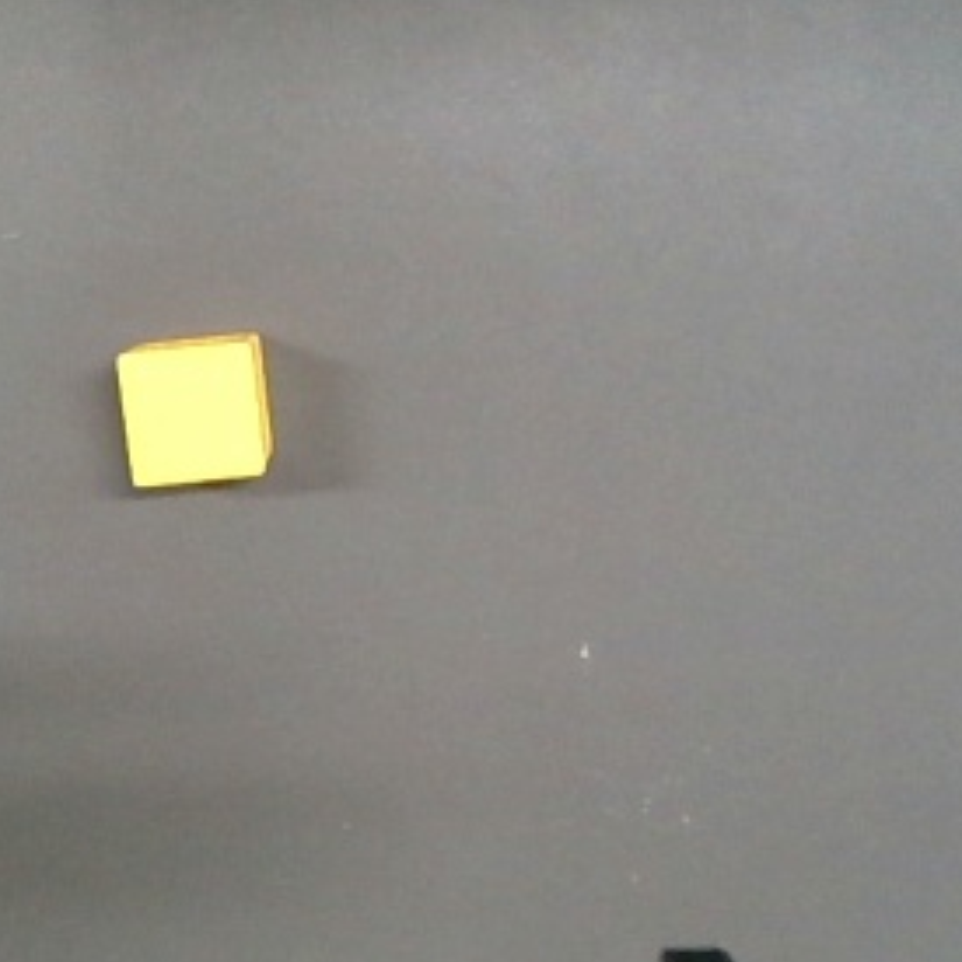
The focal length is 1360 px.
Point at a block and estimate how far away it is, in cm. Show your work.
Pixel: (194, 393)
Endpoints: (122, 419), (268, 403)
Size in the image = √((268 − 122)² + (419 − 403)²) = 147 px
True size ≈ 5.4 cm
Depth = focal length × true size ÷ size in the image = 1360 × 5.4 ÷ 147 = 50.0 cm
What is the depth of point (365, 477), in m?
0.550
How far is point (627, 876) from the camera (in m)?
0.580
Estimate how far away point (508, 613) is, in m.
0.560
